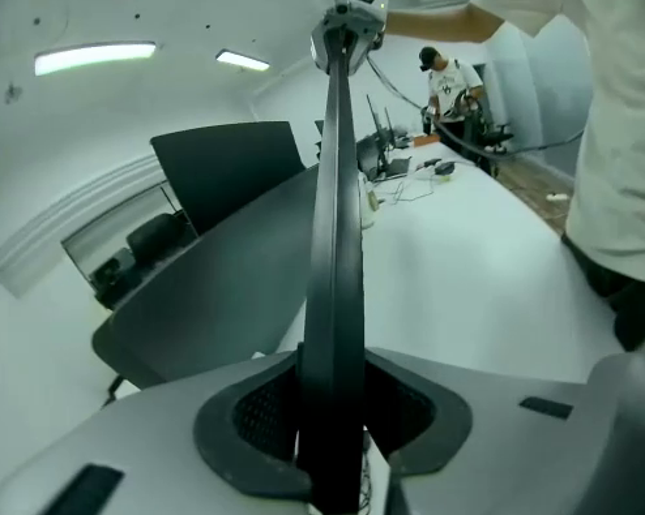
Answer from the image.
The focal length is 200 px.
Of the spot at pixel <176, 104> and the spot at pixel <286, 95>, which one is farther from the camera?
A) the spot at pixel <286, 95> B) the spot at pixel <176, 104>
A
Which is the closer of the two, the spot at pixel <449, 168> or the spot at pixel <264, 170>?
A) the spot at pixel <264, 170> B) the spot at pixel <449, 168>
A
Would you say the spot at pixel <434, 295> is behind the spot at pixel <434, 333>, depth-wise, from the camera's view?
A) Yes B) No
A
